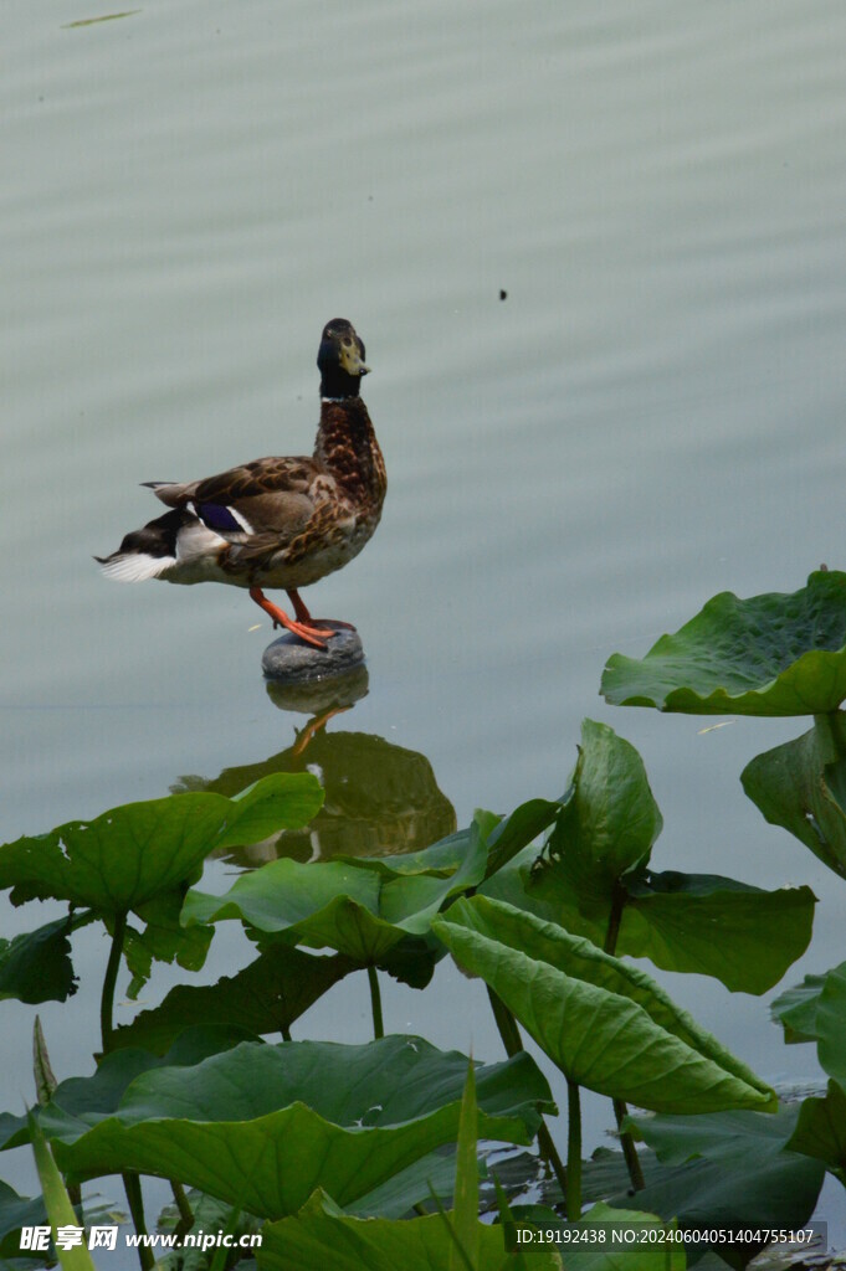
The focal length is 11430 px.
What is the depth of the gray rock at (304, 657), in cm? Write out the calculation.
Edges: (261, 672), (361, 639)
Real size ~ 12.3 cm
Apparent size = sqrt((361 - 261)**2 + (672 - 639)**2) = 105 px
Depth = focal length * real size / apparent size = 11430 * 12.3 / 105 = 1338.9 cm
